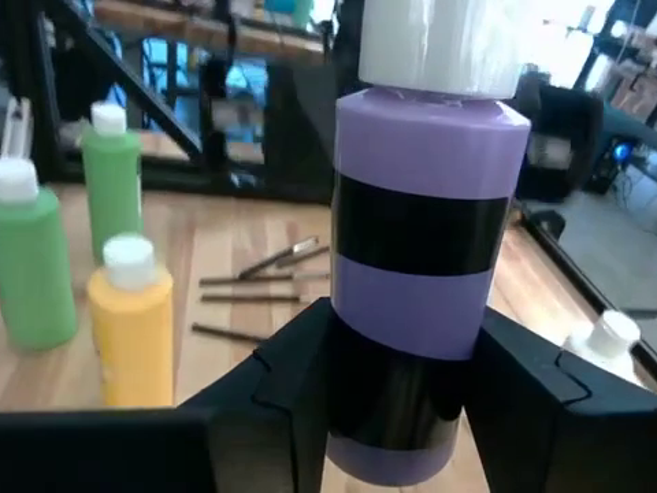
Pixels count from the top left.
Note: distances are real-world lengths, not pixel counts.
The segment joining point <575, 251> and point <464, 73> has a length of 2.805 meters.
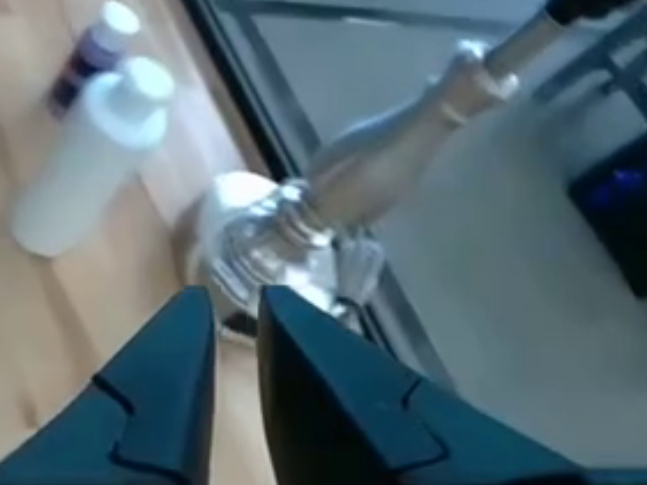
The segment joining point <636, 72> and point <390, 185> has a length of 2.889 meters.
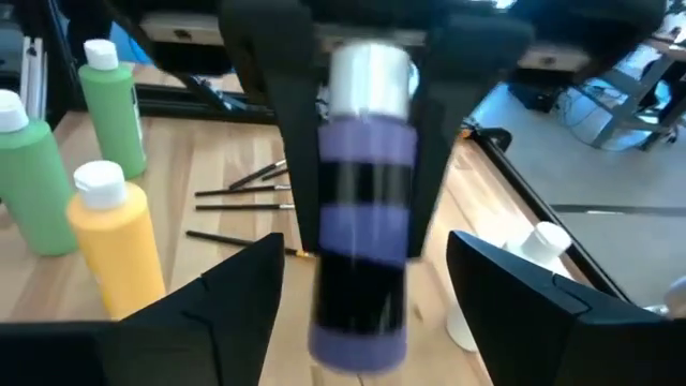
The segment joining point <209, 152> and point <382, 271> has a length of 0.472 meters.
